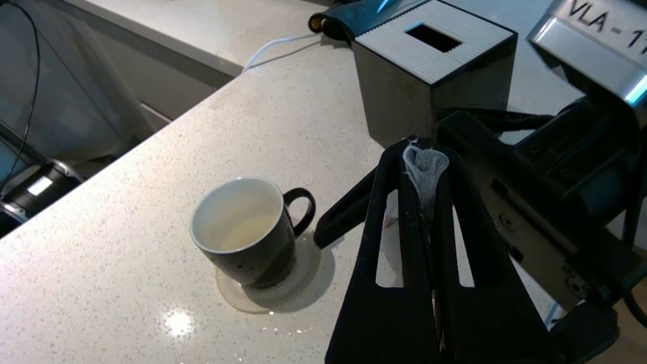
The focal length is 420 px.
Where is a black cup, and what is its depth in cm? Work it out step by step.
Pixel: (243, 232)
Edges: (198, 206), (294, 246)
Size in pixels = √((294 - 198)² + (246 - 206)²) = 104 px
Actual size ≈ 9.9 cm
Distance = focal length · actual size / size in pixels = 420 · 9.9 / 104 = 40.0 cm
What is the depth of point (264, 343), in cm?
41.5
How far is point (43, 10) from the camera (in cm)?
118.9
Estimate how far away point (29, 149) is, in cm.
116.4
